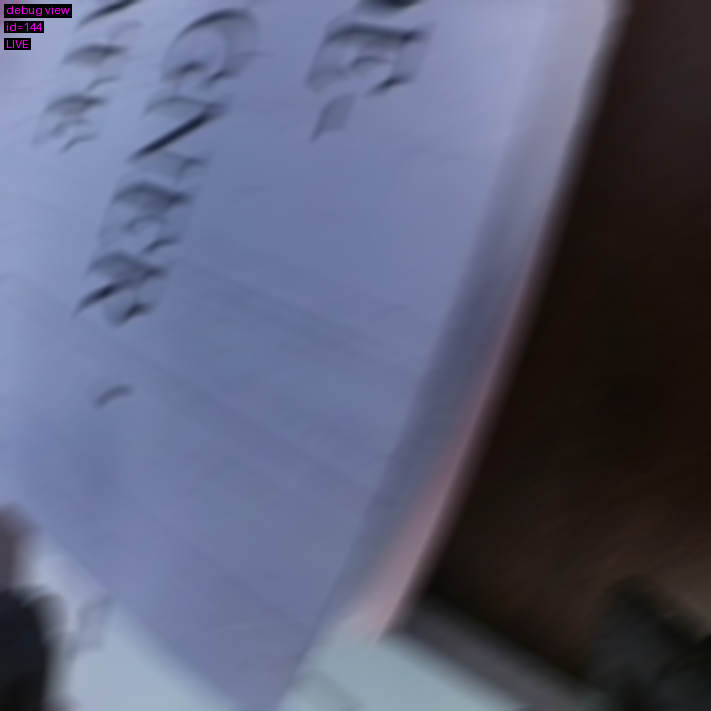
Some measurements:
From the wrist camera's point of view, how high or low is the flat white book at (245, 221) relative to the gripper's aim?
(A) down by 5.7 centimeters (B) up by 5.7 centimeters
B
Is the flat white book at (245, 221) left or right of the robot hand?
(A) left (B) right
A
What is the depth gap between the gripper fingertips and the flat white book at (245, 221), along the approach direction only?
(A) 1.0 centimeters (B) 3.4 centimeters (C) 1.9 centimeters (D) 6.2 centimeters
B
